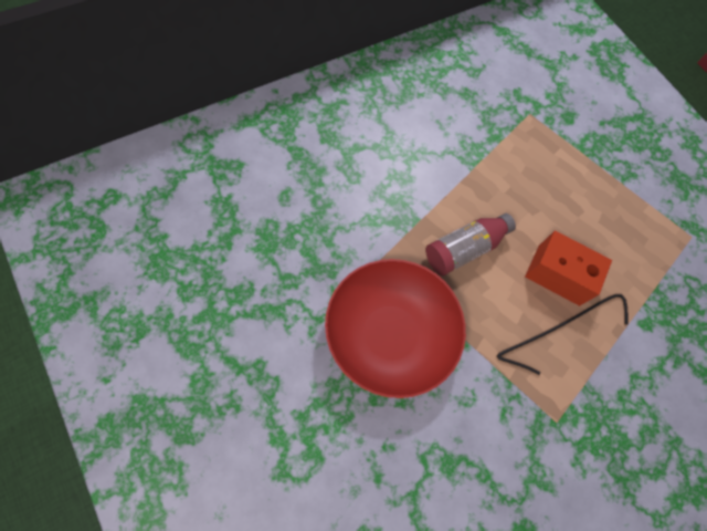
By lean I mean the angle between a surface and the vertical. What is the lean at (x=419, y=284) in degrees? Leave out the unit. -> 45
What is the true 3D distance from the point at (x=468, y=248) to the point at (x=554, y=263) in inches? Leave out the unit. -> 5
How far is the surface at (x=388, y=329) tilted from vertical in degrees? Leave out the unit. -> 90
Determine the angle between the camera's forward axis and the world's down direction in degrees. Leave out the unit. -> 22
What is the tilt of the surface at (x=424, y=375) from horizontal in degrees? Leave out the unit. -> 42
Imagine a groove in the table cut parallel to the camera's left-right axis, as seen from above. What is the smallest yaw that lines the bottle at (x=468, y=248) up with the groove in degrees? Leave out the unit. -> 29
